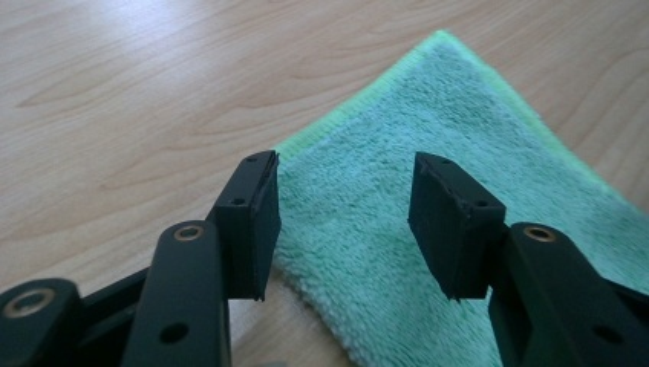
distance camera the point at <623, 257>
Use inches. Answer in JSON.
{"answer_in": 4.4}
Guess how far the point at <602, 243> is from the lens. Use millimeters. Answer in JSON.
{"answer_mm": 116}
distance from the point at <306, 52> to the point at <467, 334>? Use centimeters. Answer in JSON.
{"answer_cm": 13.9}
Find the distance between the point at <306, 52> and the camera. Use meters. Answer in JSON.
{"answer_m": 0.166}
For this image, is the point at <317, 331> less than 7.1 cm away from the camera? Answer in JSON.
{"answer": false}
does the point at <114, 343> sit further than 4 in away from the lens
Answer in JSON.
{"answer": false}
